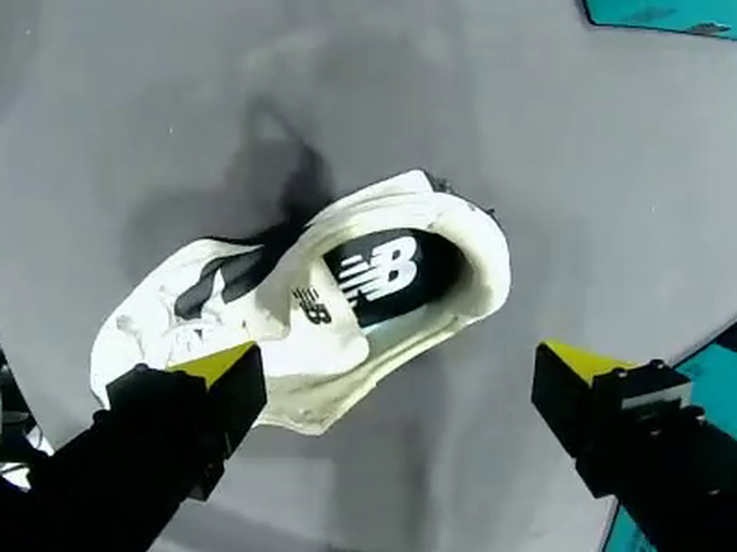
<question>Which would the camera see as farther away: point x=219, y=395 or point x=678, y=89?</question>
<answer>point x=678, y=89</answer>
<question>Guess how far point x=269, y=317 is from the lens. (in centimetres) Digits only.</question>
<answer>17.5</answer>
<question>Please tell me the depth of point x=552, y=491 as seen from the camera. (in centimetres) Digits only.</question>
<answer>35.7</answer>
<question>Let me know the depth of point x=213, y=71. (in centimetres) Digits only.</question>
<answer>22.7</answer>
